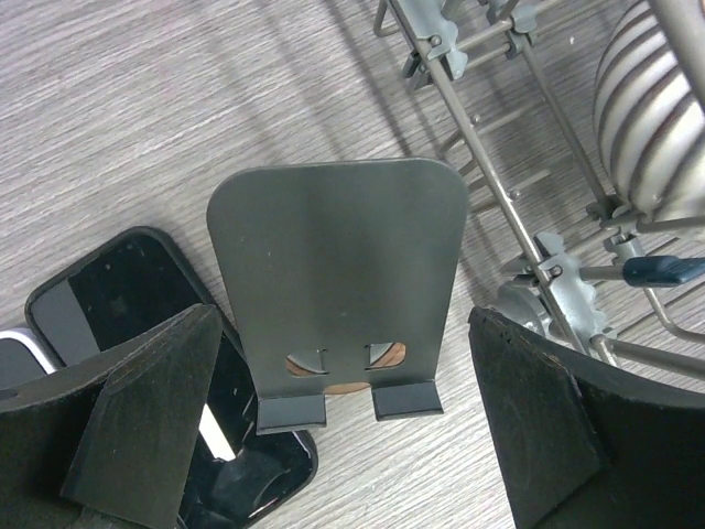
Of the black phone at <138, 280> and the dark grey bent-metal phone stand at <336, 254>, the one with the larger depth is the black phone.
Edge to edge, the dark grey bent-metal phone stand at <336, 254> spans 66 mm.
